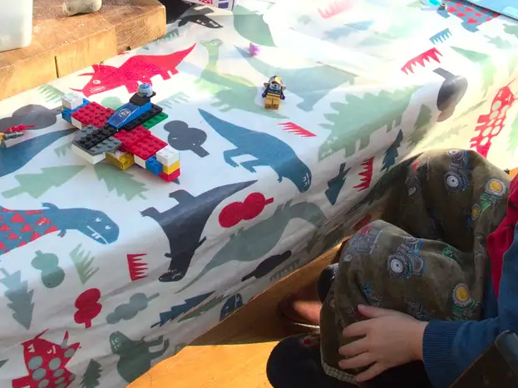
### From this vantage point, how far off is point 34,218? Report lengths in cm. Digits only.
149.7

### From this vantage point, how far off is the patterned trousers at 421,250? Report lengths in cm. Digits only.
167.0

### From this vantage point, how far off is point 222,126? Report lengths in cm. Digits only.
163.5

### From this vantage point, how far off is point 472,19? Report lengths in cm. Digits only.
186.0

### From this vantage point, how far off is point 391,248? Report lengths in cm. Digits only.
167.7

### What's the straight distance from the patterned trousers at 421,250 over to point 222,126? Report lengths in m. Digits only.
0.284

